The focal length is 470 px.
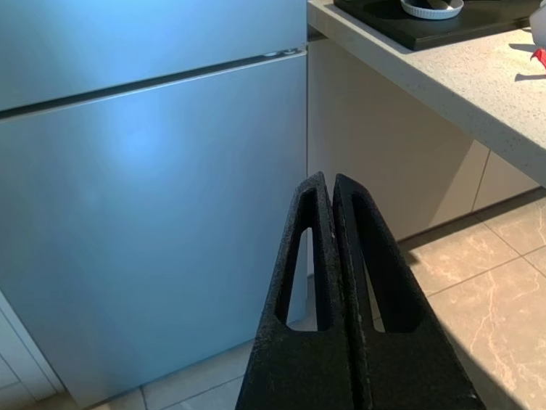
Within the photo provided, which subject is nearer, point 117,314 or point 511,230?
point 117,314

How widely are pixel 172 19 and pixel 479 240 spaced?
1.207 m

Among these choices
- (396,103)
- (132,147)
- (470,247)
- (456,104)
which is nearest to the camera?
(456,104)

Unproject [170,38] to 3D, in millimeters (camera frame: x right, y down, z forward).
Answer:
(-153, -252, 717)

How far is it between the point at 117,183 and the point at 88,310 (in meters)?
0.307

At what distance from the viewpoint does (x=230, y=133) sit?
0.858 metres

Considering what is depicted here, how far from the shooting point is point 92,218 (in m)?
0.847

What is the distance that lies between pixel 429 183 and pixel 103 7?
95.4 cm

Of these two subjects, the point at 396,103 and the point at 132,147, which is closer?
the point at 132,147

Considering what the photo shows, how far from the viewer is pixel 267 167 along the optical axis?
0.940 meters

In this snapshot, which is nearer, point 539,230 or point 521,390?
point 521,390

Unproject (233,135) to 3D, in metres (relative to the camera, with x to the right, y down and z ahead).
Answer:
(-0.070, -0.128, 0.862)

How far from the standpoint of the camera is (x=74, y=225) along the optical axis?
0.842 metres

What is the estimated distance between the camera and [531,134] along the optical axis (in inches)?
19.68

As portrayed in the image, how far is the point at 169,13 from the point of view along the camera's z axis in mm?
696

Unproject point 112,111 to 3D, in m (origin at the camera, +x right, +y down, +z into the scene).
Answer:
(-0.248, -0.147, 0.747)

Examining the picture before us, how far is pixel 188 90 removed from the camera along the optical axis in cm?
77.5

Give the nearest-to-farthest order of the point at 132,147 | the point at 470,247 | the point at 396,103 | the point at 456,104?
1. the point at 456,104
2. the point at 132,147
3. the point at 396,103
4. the point at 470,247

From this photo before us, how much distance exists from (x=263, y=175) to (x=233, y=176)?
65mm

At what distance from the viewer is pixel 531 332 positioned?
4.093 ft

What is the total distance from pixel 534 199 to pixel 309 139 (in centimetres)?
103.6

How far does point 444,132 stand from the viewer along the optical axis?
120.0 centimetres

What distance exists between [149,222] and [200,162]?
152mm
